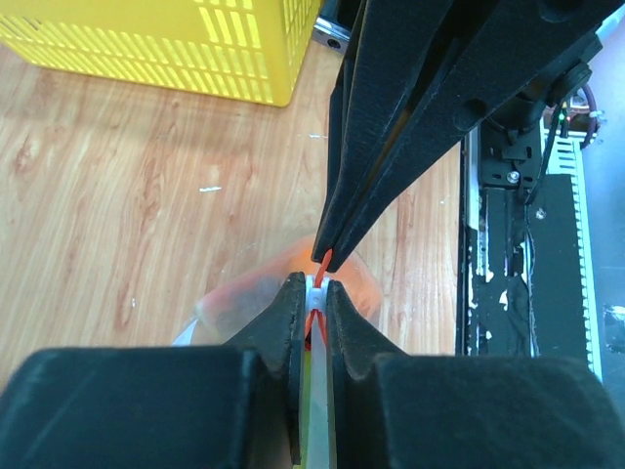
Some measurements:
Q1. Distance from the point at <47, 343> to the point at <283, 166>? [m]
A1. approximately 0.328 m

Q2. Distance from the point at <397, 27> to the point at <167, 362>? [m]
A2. approximately 0.092 m

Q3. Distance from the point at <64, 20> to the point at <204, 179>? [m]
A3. approximately 0.215 m

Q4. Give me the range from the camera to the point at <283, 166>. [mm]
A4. approximately 462 mm

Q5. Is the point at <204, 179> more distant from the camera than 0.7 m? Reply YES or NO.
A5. NO

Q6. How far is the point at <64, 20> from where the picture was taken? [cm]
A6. approximately 39.9 cm

